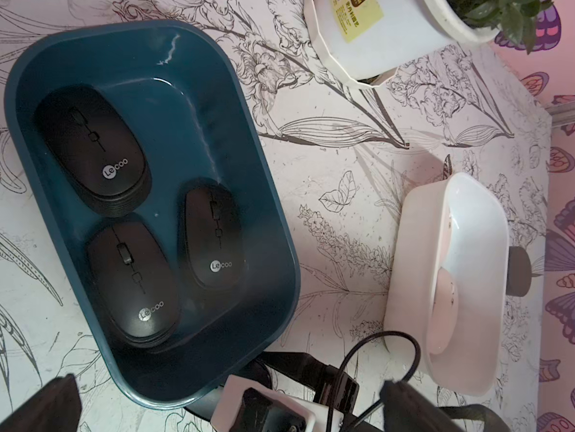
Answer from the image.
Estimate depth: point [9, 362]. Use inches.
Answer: Point [9, 362] sits about 8.0 in away.
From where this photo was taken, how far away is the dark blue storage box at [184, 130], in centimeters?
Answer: The dark blue storage box at [184, 130] sits about 29.4 cm away.
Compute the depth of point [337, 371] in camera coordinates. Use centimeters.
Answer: Approximately 25.9 cm.
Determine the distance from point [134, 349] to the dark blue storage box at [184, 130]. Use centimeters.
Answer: ~18.4 cm
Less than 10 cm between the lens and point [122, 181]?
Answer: no
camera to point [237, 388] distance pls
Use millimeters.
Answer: Roughly 197 mm from the viewpoint.
